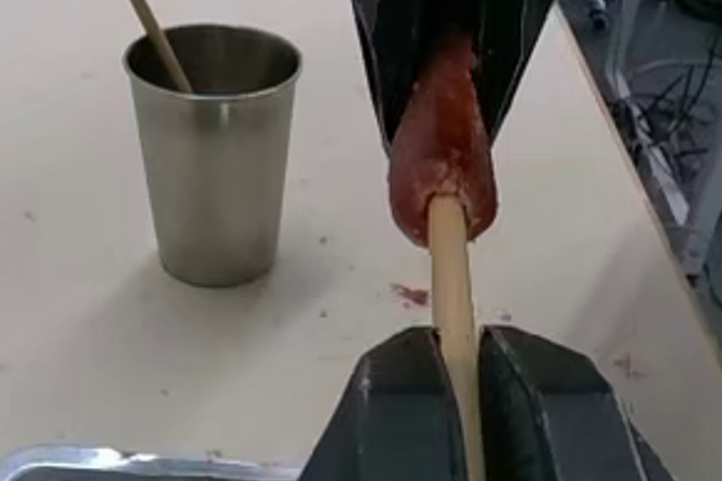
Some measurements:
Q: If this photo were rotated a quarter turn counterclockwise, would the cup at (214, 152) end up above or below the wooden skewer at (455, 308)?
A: below
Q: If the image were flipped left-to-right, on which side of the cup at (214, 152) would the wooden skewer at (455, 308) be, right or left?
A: left
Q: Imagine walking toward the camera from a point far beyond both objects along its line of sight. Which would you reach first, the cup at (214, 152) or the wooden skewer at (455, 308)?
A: the cup
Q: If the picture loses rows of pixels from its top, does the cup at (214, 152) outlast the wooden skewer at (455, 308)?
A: no
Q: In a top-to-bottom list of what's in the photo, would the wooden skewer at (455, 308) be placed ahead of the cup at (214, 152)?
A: no
